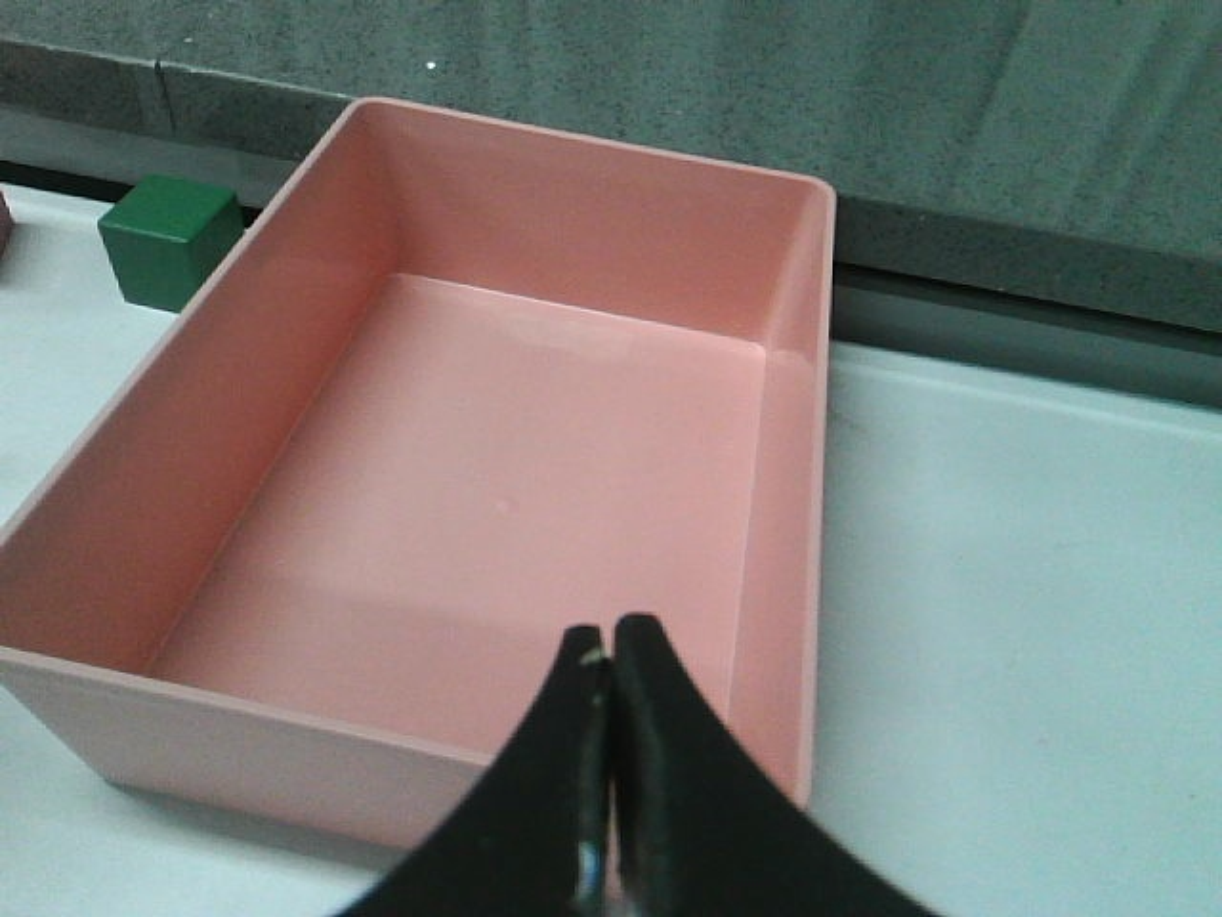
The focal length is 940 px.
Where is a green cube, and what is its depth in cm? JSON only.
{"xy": [168, 241], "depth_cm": 46.5}
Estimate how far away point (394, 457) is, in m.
0.439
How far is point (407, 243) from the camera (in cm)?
51.9
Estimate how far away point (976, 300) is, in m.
0.509
